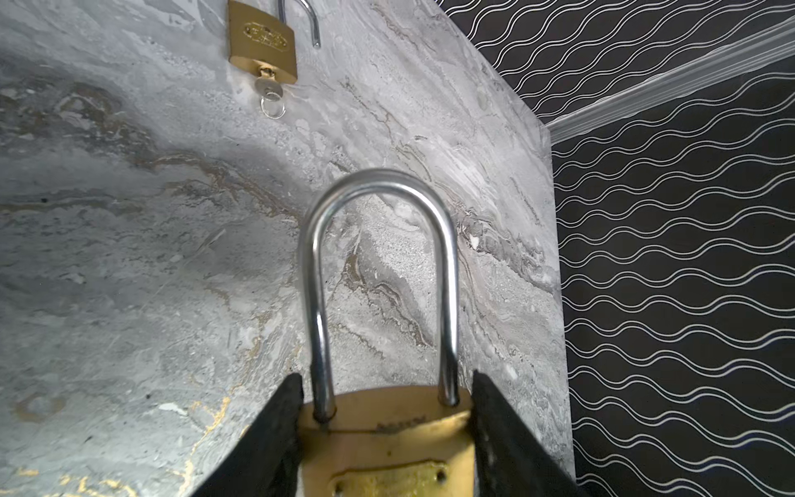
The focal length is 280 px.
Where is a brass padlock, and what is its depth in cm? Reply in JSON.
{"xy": [385, 440], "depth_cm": 6.7}
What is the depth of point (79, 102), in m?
0.15
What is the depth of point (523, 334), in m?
0.42
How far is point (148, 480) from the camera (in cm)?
14.6
